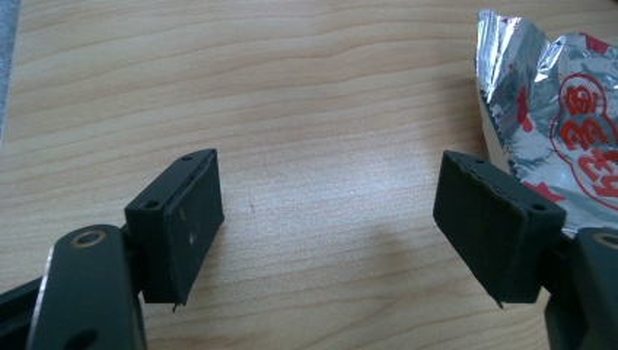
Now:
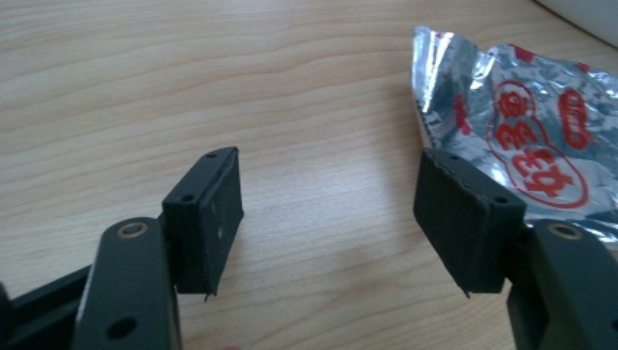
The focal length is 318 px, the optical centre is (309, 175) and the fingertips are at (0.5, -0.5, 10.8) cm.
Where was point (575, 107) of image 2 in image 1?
out of view
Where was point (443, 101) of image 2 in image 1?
[507, 93]
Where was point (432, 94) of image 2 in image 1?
[495, 85]
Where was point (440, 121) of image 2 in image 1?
[502, 116]
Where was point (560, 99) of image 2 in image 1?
out of view
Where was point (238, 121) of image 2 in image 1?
[282, 107]
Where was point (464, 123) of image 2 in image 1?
[525, 118]
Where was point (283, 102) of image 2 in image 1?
[330, 89]
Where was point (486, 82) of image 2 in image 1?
[550, 74]
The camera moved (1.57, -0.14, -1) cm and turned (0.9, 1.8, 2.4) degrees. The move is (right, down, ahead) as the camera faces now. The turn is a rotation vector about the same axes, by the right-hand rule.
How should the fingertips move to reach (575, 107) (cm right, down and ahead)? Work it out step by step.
Same point in image 1: out of view, so can't triangulate
Depth ≈ 15.9 cm
Right of the camera ≈ 13.5 cm
Down from the camera ≈ -3.5 cm
From the fingertips = (right, down, depth) − fingertips = (13.5, -3.5, 15.9) − (0.5, -0.5, 10.8) = (13.0, -3.0, 5.1) cm
Is that point where the fingertips would close? no
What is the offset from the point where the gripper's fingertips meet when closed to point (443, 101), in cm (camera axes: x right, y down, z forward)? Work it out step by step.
Same point in image 1: (507, 93)
Lens distortion: small
Without the rotation = (507, 93) rotated by (-0.9, -1.8, -2.4) degrees = (489, 92)
Disparity in x = 489 − 443 = 46 px
Pixels from centre = 489 − 309 = 180 px
Depth = (focal length × move right − pixels from centre × move ahead) ÷ disparity = (318 × 1.57 − 180 × (-1)) ÷ 46 = (499.26 − (-180)) ÷ 46 = 679.26 ÷ 46 = 14.8 cm
Right of the camera = (x − centre x) × depth ÷ focal length = (443 − 309) × 14.8 ÷ 318 = 6.2 cm
Down from the camera = (y − centre y) × depth ÷ focal length = (101 − 175) × 14.8 ÷ 318 = -3.4 cm
From the fingertips = (right, down, depth) − fingertips = (6.2, -3.4, 14.8) − (0.5, -0.5, 10.8) = (5.7, -2.9, 4.0) cm
Is that point where the fingertips would close? no
